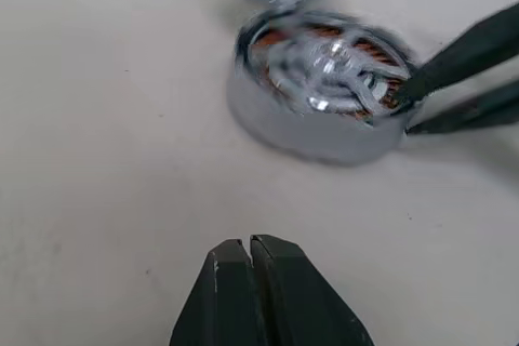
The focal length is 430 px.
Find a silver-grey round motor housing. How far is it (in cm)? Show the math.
Location: (316, 78)
Edge pixels: (232, 68), (420, 106)
Size in the image = √((420 − 232)² + (106 − 68)²) = 192 px
Actual size ≈ 8.3 cm
Distance from the camera = focal length × actual size ÷ size in the image = 430 × 8.3 ÷ 192 = 18.6 cm
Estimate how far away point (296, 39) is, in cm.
19.3
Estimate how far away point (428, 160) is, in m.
0.19
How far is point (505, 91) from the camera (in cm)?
16.4
